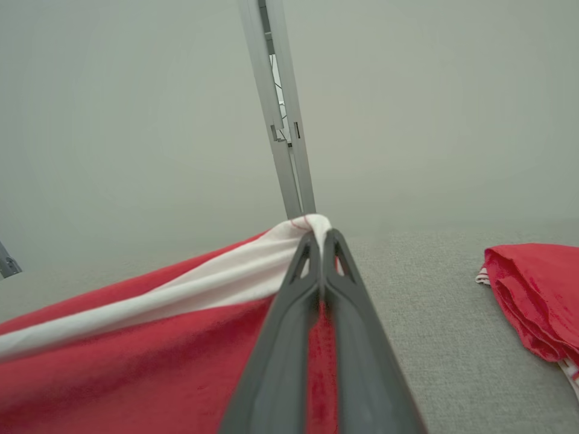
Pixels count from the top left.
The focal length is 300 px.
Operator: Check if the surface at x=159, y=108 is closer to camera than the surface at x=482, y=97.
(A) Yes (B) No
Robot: (B) No
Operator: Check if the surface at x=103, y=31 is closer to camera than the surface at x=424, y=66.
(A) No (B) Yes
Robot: (A) No
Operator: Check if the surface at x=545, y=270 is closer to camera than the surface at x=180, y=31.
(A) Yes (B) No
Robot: (A) Yes
